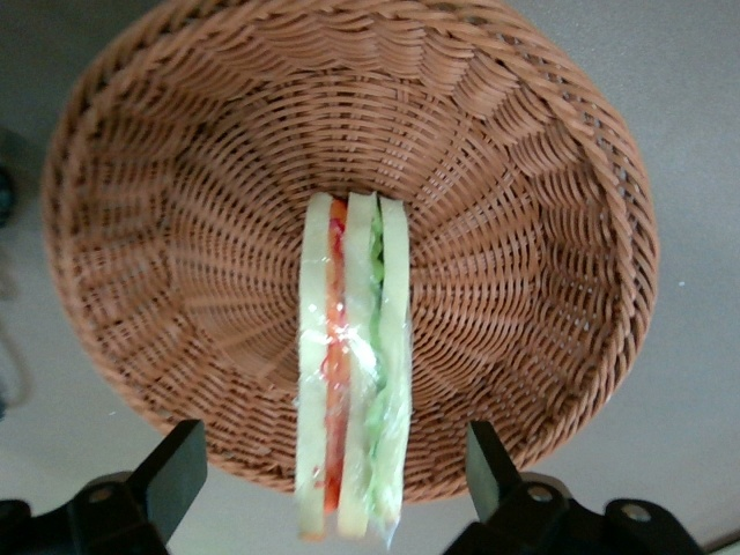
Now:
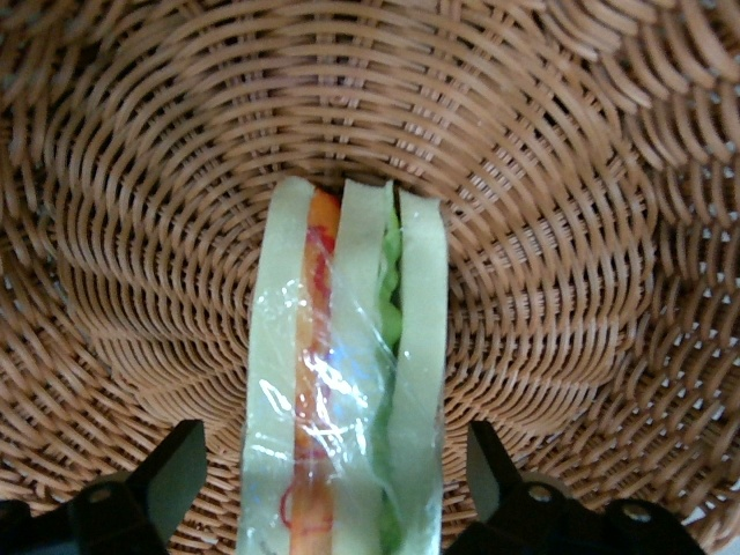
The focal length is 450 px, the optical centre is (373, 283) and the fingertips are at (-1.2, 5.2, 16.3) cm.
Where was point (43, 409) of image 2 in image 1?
[157, 353]
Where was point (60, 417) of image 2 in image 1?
[166, 360]
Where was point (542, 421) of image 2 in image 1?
[489, 348]
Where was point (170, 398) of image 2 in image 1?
[236, 347]
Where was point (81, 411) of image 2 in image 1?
[178, 356]
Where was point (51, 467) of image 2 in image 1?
[163, 391]
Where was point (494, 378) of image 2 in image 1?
[451, 316]
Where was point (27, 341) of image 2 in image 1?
[148, 307]
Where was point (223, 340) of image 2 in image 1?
[274, 301]
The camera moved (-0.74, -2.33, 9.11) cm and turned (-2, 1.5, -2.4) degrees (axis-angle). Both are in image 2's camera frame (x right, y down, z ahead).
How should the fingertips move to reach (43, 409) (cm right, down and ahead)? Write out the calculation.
In image 1: (157, 353)
Lens distortion: small
Without the rotation = (157, 353) rotated by (2, -1.5, 2.4) degrees = (141, 328)
Disparity in x = 141 - 43 = 98 px
Pixels from centre = 141 - 373 = -232 px
Depth = (focal length * move right - pixels from centre * move ahead) / disparity = (450 * (-0.74) - (-232) * 9.11) / 98 = (-333 - (-2113.52)) / 98 = 1780.52 / 98 = 18.2 cm
Right of the camera: about -13.5 cm
Down from the camera: about 5.2 cm
Offset = (right, down, depth) - fingertips = (-13.5, 5.2, 18.2) - (-1.2, 5.2, 16.3) = (-12.3, 0.0, 1.9) cm
Would closing now pinch that exact spot? no
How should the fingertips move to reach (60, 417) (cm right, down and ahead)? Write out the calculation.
In image 1: (166, 360)
Lens distortion: small
Without the rotation = (166, 360) rotated by (2, -1.5, 2.4) degrees = (150, 336)
Disparity in x = 150 - 60 = 90 px
Pixels from centre = 150 - 373 = -223 px
Depth = (focal length * move right - pixels from centre * move ahead) / disparity = (450 * (-0.74) - (-223) * 9.11) / 90 = (-333 - (-2031.53)) / 90 = 1698.53 / 90 = 18.9 cm
Right of the camera: about -13.3 cm
Down from the camera: about 5.7 cm
Offset = (right, down, depth) - fingertips = (-13.3, 5.7, 18.9) - (-1.2, 5.2, 16.3) = (-12.1, 0.5, 2.6) cm
Would closing now pinch that exact spot? no
